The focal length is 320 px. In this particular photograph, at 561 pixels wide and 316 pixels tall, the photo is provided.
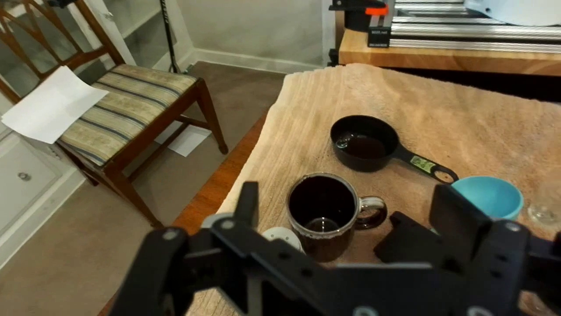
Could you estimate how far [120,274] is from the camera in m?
1.190

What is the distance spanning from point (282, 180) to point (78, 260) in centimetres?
118.9

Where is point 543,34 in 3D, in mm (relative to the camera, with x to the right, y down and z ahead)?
(409, -197, 506)

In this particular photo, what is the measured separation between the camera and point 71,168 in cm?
146.0

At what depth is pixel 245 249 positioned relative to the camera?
0.096m

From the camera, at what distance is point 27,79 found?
1.188m

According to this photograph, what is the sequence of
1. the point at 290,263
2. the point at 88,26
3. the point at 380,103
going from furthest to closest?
the point at 88,26 → the point at 380,103 → the point at 290,263

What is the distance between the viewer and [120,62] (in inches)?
54.68

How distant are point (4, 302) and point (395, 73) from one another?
5.007ft

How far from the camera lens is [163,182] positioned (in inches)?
55.49

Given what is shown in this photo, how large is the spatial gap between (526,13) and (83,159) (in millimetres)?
1197

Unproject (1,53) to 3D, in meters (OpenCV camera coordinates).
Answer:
(-0.970, -0.363, 1.109)

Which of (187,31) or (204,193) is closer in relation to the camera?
(204,193)

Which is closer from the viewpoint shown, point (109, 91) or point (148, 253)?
point (148, 253)

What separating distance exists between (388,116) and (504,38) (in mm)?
243

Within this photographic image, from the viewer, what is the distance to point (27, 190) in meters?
1.314

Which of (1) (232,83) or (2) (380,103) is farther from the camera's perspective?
(1) (232,83)

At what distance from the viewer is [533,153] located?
42.8cm

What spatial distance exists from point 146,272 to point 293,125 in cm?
43.2

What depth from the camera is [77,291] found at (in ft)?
3.850

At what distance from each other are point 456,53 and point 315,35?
4.030ft

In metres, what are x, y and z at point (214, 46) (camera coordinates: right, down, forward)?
(-0.422, -0.697, 1.991)

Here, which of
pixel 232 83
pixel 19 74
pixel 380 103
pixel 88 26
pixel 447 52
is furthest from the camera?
pixel 232 83
